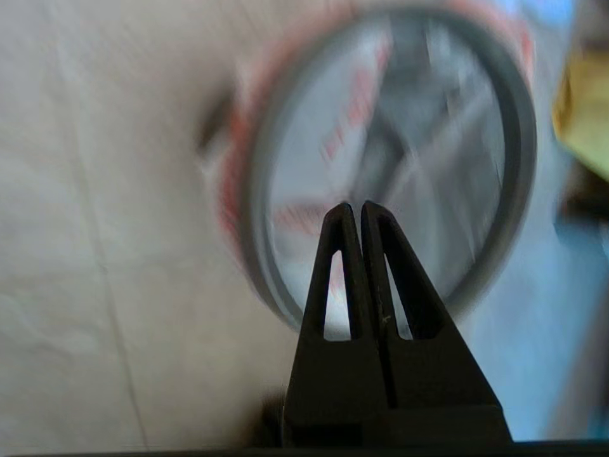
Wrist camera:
Prompt: Which one is more distant from the lens: the point at [588, 408] or the point at [46, 211]? Use a full sentence.
Response: Of the point at [588, 408] and the point at [46, 211], the camera is farther from the point at [588, 408].

Prompt: Distance, the point at [135, 95] to the point at [83, 207]? Use a full sentence.
Response: distance from the point at [135, 95] to the point at [83, 207] is roughly 14 cm

Prompt: I'd like the distance from the camera to the point at [83, 207]. Use a full sentence.
Response: The z-distance from the camera to the point at [83, 207] is 47 cm.

Prompt: Depth to the point at [135, 95], please. Use a full sentence.
Response: In camera coordinates, the point at [135, 95] has a depth of 46 cm.

